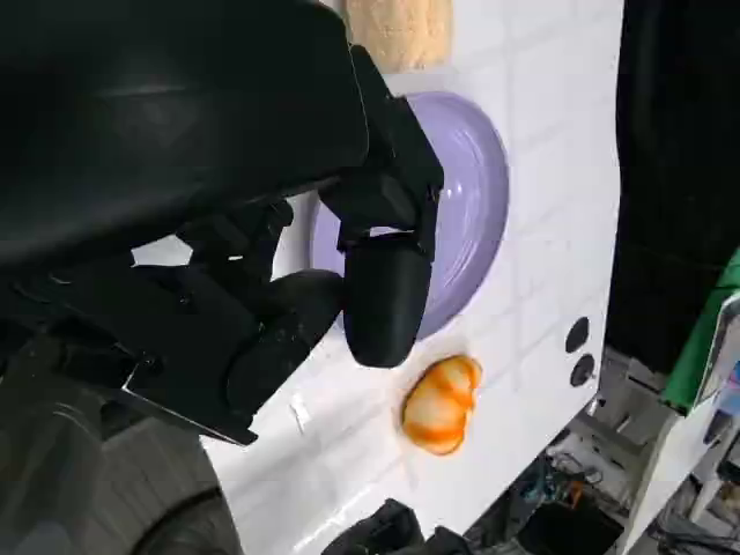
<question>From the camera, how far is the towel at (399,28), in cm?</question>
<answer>The depth is 24.9cm.</answer>
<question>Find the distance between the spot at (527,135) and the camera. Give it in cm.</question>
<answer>It's about 42.6cm away.</answer>
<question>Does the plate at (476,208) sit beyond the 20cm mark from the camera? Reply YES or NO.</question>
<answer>YES</answer>
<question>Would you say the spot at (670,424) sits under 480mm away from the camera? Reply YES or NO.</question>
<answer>NO</answer>
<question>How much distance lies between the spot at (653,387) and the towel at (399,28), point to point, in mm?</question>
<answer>They're about 965mm apart.</answer>
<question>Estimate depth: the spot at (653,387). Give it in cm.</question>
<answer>The depth is 94.0cm.</answer>
